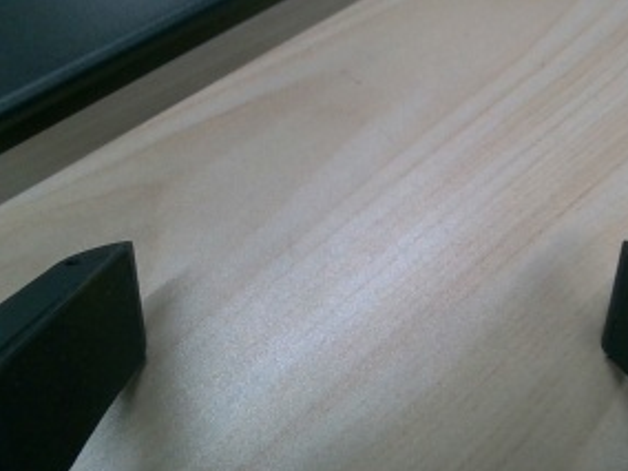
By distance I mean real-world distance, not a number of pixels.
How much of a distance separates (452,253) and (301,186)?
1.74 inches

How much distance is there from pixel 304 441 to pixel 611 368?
66 mm

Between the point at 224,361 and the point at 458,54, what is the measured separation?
0.383ft

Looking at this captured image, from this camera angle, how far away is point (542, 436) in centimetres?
10.7

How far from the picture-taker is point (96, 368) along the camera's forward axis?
0.250 ft

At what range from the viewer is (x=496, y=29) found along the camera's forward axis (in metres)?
0.156

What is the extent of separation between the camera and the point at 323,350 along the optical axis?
0.113 m

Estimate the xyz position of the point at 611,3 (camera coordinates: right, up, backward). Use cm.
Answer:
(10.2, 8.0, -16.0)

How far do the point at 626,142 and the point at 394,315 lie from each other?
0.086 meters

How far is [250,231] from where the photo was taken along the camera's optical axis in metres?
0.128

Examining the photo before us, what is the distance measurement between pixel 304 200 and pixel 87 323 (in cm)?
7.0

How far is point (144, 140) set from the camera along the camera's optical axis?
0.479 ft

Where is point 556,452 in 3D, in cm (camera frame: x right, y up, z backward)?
(5.4, -4.8, -10.5)

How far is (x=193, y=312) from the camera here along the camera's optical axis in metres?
0.119

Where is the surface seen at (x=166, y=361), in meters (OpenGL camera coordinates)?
(-0.032, -0.027, -0.105)

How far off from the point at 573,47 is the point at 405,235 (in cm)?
8.9

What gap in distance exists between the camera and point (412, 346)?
11.3 cm

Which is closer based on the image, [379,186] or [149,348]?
[149,348]

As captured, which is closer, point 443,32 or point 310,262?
point 310,262

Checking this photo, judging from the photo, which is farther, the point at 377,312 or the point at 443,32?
the point at 443,32

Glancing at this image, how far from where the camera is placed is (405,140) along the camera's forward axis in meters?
0.138
